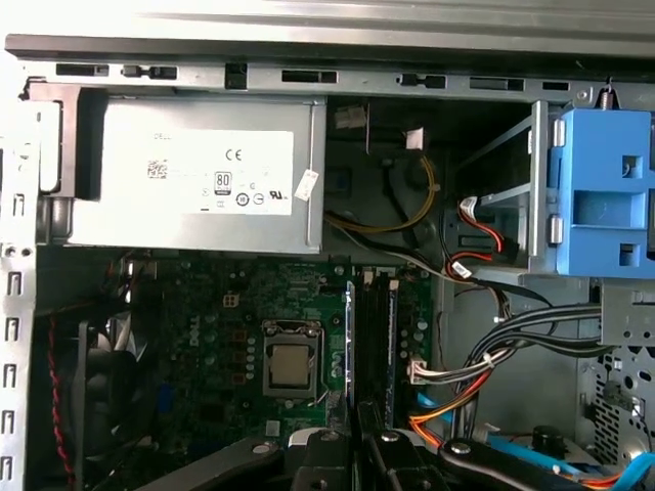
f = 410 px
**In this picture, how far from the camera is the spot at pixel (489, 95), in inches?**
About 7.8 inches from the camera.

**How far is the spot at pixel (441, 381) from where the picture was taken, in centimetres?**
It's roughly 30.5 centimetres from the lens.

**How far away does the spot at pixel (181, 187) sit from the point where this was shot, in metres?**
Looks like 0.207 metres.

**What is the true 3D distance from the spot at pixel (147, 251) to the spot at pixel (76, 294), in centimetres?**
Approximately 9.4 centimetres.

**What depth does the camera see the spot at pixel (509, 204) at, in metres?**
0.267 metres.

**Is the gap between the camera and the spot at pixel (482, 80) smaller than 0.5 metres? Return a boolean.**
True

